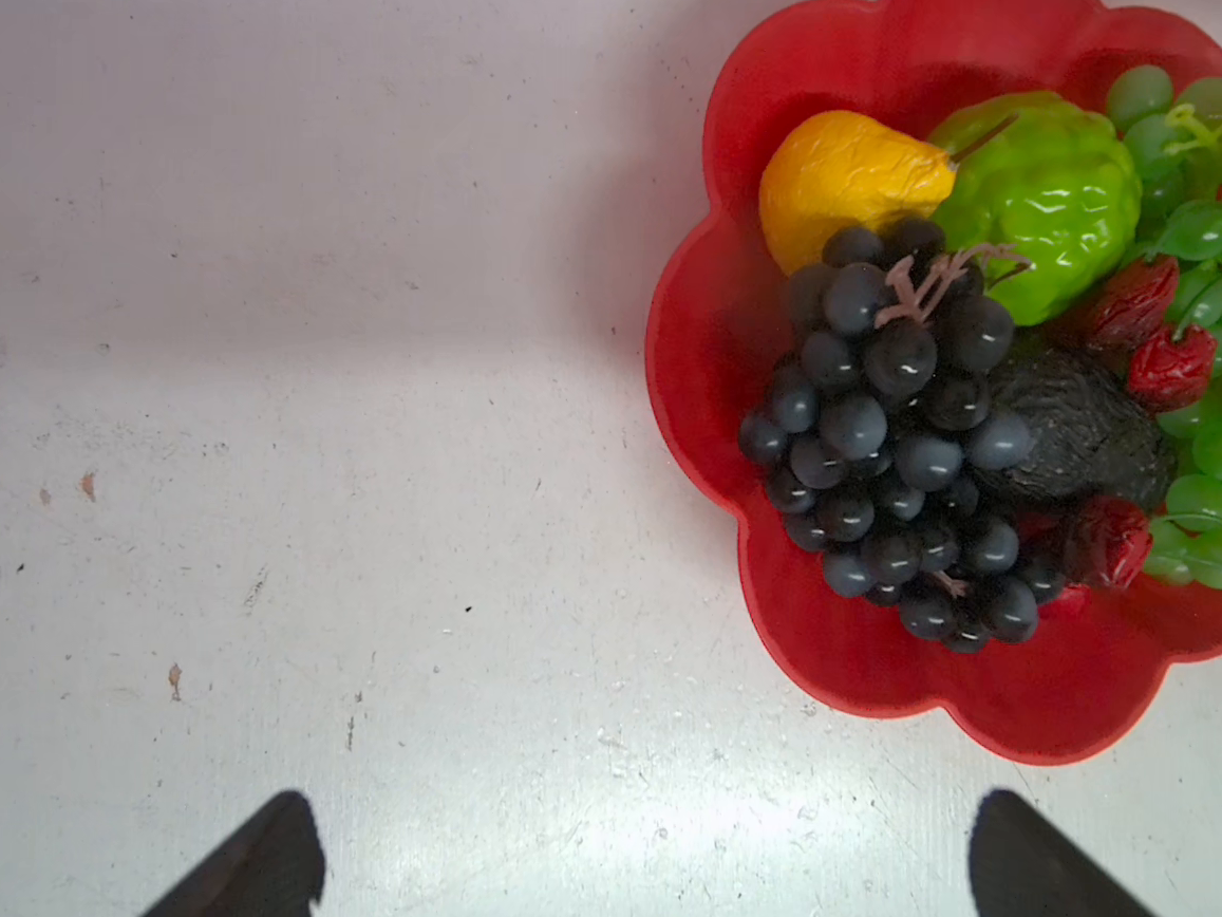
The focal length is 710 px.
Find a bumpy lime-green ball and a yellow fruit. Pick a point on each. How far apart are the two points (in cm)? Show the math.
Bumpy lime-green ball: pixel (1039, 194), depth ≈ 21.6 cm
Yellow fruit: pixel (841, 179), depth ≈ 21.5 cm
Gap across the image ≈ 6.1 cm
Depth gap = 21.6 − 21.5 = 0.1 cm
Total distance = √(gap across the image² + depth gap²) = √(6.1² + 0.1²) = 6.1 cm
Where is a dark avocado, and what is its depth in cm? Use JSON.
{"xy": [1071, 437], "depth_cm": 22.9}
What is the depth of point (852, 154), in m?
0.216
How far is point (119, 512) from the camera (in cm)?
22.6
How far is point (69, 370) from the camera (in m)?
0.224
